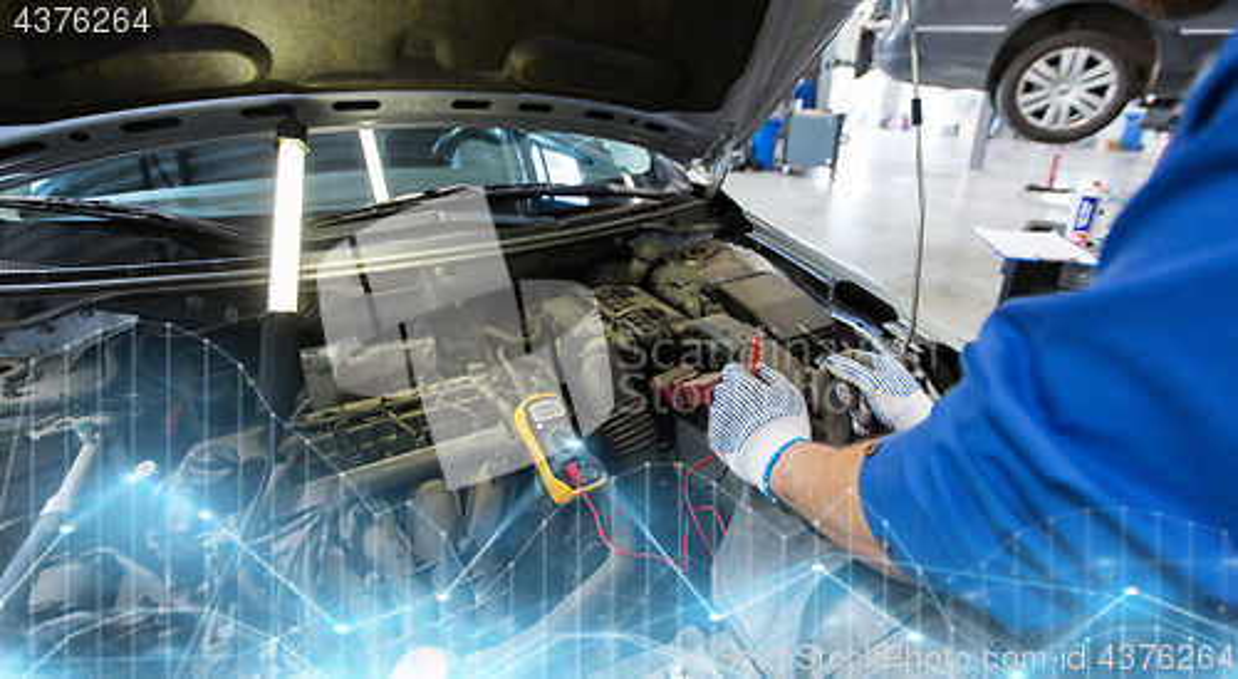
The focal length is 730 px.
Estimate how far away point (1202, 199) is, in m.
0.492
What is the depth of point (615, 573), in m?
0.950
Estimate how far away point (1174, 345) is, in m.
0.497
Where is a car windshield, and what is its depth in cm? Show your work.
Pixel: (355, 172)
Endpoints: (18, 192), (652, 157)
Span in pixels = √((652 − 18)² + (192 − 157)²) = 635 px
Real span ≈ 111.2 cm
Distance from the camera = focal length × real span ÷ span in pixels = 730 × 111.2 ÷ 635 = 127.8 cm
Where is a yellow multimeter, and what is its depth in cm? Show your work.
Pixel: (555, 447)
Endpoints: (528, 397), (578, 494)
Span in pixels = √((578 − 528)² + (494 − 397)²) = 109 px
Real span ≈ 14.1 cm
Distance from the camera = focal length × real span ÷ span in pixels = 730 × 14.1 ÷ 109 = 94.4 cm
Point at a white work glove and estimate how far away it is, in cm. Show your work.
Pixel: (756, 422)
Endpoints: (753, 484), (758, 365)
Span in pixels = √((758 − 753)² + (484 − 365)²) = 119 px
Real span ≈ 14.4 cm
Distance from the camera = focal length × real span ÷ span in pixels = 730 × 14.4 ÷ 119 = 88.3 cm
